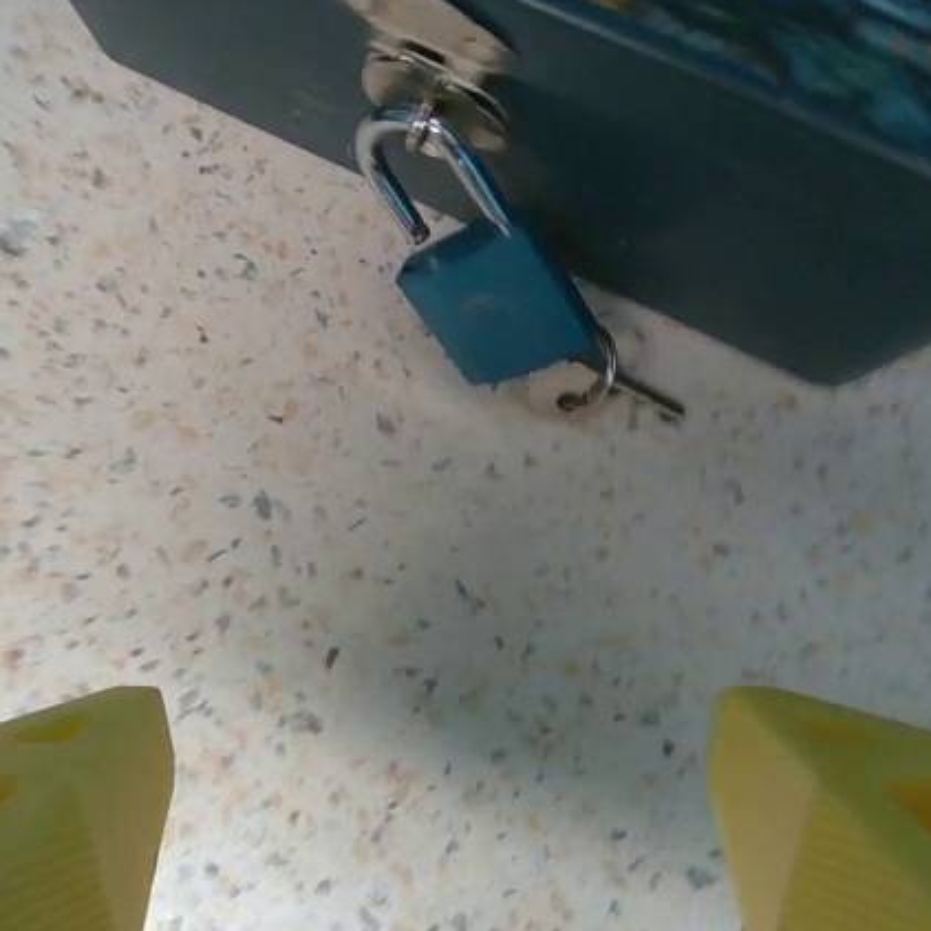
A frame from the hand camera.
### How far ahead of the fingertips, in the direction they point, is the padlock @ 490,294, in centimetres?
6.2 cm

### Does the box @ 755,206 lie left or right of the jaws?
Right

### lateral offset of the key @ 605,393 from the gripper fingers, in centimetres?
Right by 3.1 cm

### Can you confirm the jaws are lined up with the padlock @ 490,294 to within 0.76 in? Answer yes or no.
No

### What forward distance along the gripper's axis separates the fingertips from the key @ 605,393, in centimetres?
7.4 cm

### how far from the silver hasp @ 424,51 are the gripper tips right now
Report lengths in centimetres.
8.3 cm

